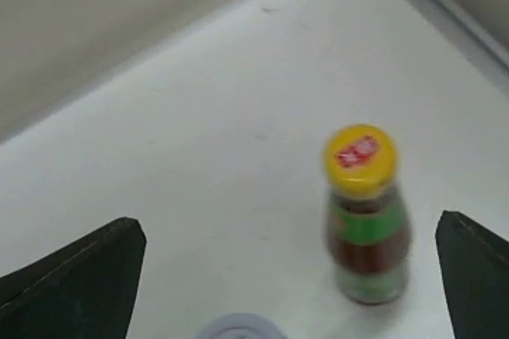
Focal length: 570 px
With respect to the fingers, the yellow-capped bottle located at (369,236) is located on the right.
To be level with the yellow-capped bottle located at (369,236), the gripper must still advance 2.8 in.
